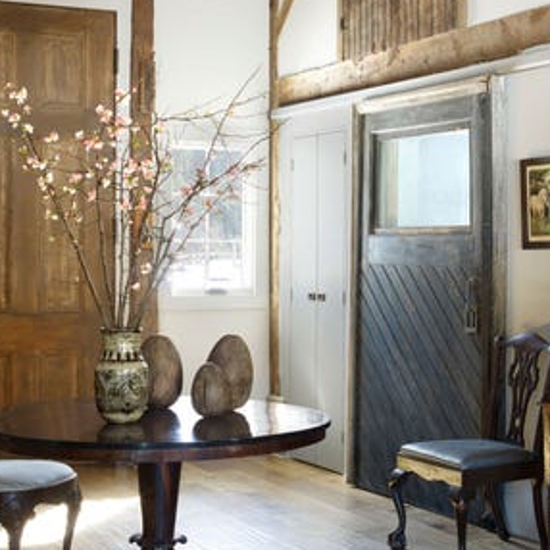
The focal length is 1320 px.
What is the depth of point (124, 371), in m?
5.090
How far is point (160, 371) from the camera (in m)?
5.355
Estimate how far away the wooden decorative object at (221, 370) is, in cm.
534.0
